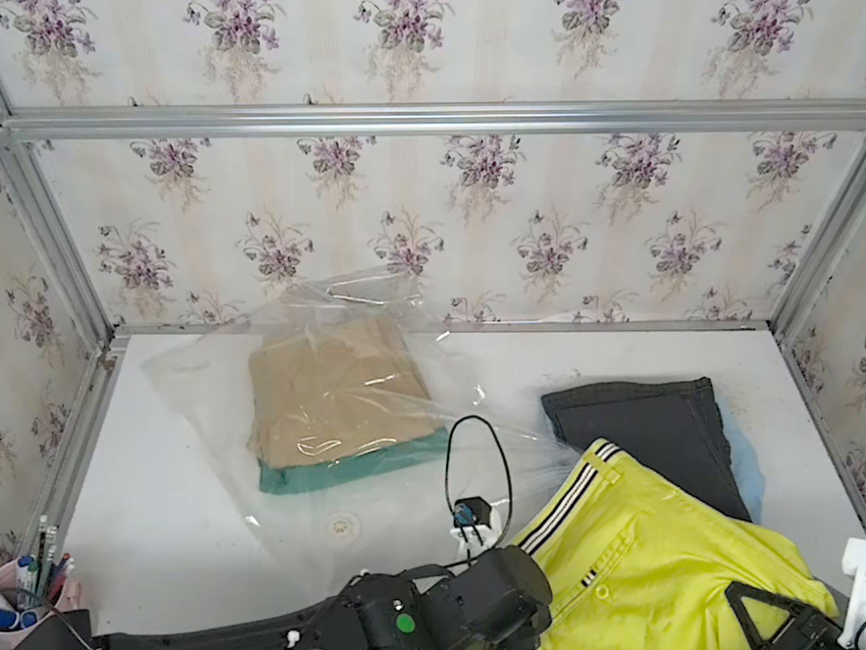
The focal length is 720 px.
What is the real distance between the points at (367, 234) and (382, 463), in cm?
37.8
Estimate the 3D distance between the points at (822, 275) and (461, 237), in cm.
59.3
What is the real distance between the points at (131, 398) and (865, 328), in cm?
113.0
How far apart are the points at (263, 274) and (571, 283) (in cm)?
51.9
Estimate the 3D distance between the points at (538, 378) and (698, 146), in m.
0.412
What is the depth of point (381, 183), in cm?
107.2
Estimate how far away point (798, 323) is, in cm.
123.5
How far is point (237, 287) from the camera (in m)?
1.196
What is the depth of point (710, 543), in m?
0.675
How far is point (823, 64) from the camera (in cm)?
94.3
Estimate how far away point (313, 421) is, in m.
1.038
